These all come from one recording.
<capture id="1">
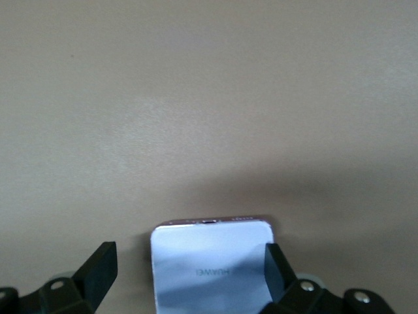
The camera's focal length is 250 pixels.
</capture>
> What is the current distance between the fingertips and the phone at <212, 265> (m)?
0.02 metres away.
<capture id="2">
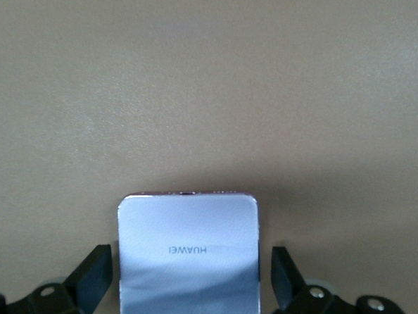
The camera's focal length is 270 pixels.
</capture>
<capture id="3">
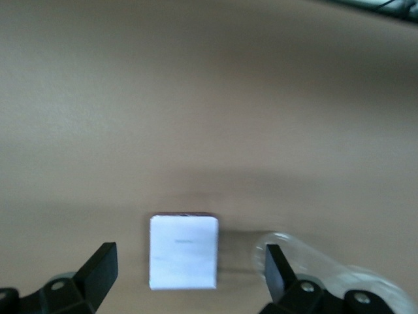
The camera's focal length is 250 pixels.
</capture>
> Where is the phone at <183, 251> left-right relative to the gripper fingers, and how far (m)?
0.02 metres to the left, roughly.
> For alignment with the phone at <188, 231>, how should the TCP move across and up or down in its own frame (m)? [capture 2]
0.00 metres to the left and 0.02 metres up, then it's aligned.
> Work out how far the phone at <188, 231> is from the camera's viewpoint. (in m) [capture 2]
Its depth is about 0.14 metres.
